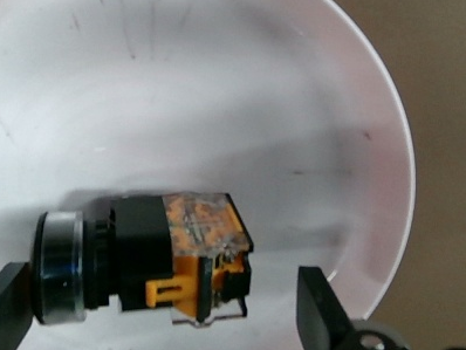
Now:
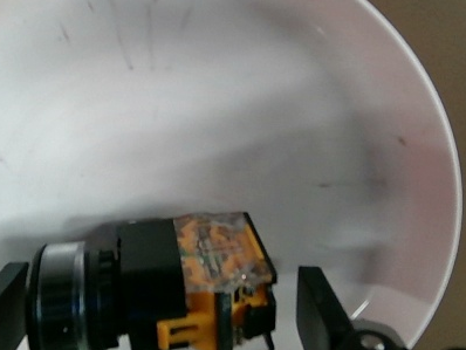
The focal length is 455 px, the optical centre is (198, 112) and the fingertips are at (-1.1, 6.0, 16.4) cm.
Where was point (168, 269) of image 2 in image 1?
[158, 236]
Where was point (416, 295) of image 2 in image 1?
[373, 273]
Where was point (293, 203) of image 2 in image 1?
[270, 186]
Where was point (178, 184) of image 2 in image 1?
[168, 164]
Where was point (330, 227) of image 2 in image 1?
[301, 210]
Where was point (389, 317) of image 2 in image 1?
[349, 292]
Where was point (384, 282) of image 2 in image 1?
[347, 261]
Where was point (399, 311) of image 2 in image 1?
[358, 287]
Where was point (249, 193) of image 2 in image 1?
[231, 176]
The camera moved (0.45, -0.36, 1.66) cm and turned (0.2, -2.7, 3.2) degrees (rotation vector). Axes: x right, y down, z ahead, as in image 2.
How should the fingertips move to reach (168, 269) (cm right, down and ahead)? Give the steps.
Match in image 1: (158, 236)
Lens distortion: small
Without the rotation = (158, 236) rotated by (-0.2, 2.7, -3.2) degrees = (187, 239)
Shift in y = 239 − 269 = -30 px
Pixels from centre = 239 − 112 = 127 px
Depth = (focal length × move down − pixels from centre × move ahead) ÷ shift = (455 × (-0.36) − 127 × 1.66) ÷ (-30) = (-163.8 − 210.82) ÷ (-30) = -374.62 ÷ (-30) = 12.5 cm
Right of the camera = (x − centre x) × depth ÷ focal length = (168 − 198) × 12.5 ÷ 455 = -0.8 cm
Down from the camera = (y − centre y) × depth ÷ focal length = (269 − 112) × 12.5 ÷ 455 = 4.3 cm
Offset = (right, down, depth) − fingertips = (-0.8, 4.3, 12.5) − (-1.1, 6.0, 16.4) = (0.3, -1.7, -3.9) cm
If I closed now, would that point be between the fingertips? no
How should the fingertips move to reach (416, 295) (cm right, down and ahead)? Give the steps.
Match in image 1: (373, 273)
Lens distortion: small
Without the rotation = (373, 273) rotated by (-0.2, 2.7, -3.2) degrees = (407, 267)
Shift in y = 267 − 295 = -28 px
Pixels from centre = 267 − 112 = 155 px
Depth = (focal length × move down − pixels from centre × move ahead) ÷ shift = (455 × (-0.36) − 155 × 1.66) ÷ (-28) = (-163.8 − 257.3) ÷ (-28) = -421.1 ÷ (-28) = 15.0 cm
Right of the camera = (x − centre x) × depth ÷ focal length = (416 − 198) × 15.0 ÷ 455 = 7.2 cm
Down from the camera = (y − centre y) × depth ÷ focal length = (295 − 112) × 15.0 ÷ 455 = 6.0 cm
Offset = (right, down, depth) − fingertips = (7.2, 6.0, 15.0) − (-1.1, 6.0, 16.4) = (8.3, 0.0, -1.4) cm
If I closed now, would that point be between the fingertips? no
